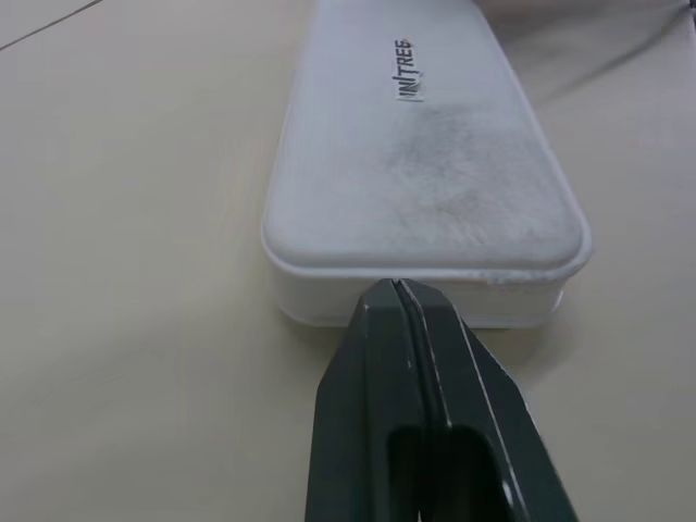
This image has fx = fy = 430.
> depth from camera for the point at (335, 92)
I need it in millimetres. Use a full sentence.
The distance between the lens and the point at (335, 92) is 132 mm.
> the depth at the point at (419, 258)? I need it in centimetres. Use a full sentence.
Seen from the camera, the point at (419, 258) lies at a depth of 9.5 cm.
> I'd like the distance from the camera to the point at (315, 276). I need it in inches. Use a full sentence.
Relative to the camera, the point at (315, 276) sits at a depth of 3.8 in.
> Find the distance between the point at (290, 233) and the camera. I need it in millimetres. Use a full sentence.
In this image, the depth of the point at (290, 233) is roughly 99 mm.
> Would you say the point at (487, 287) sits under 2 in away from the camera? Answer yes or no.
No.
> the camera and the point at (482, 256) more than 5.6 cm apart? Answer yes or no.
Yes.
